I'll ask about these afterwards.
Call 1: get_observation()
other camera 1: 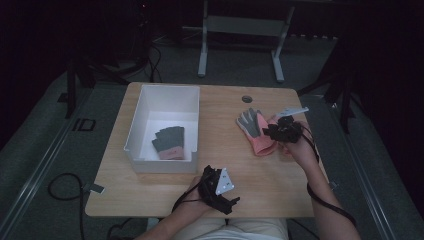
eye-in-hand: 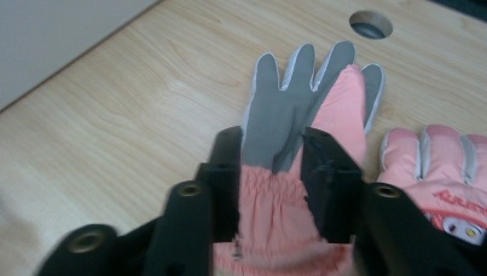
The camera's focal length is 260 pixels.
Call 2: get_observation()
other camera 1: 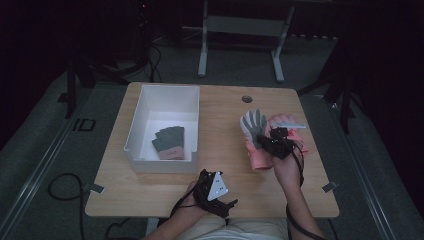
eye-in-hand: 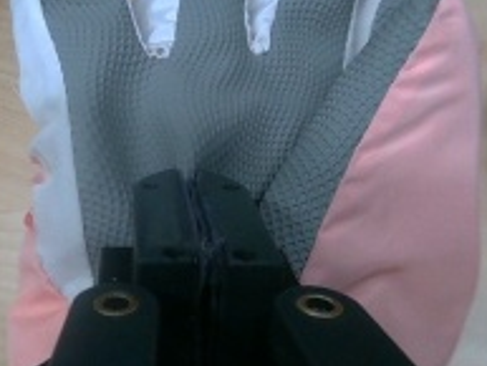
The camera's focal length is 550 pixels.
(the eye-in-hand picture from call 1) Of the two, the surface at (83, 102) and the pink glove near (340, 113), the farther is the surface at (83, 102).
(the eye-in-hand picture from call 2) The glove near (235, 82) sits 0.14 m from the camera.
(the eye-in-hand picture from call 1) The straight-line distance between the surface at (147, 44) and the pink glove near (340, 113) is 0.21 m.
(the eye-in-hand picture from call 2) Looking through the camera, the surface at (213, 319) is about 0.08 m away.
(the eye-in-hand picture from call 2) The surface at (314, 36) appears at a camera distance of 0.15 m.
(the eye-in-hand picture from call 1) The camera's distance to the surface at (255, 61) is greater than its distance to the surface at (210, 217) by 0.21 m.
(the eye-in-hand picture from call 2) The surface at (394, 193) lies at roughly 0.13 m from the camera.
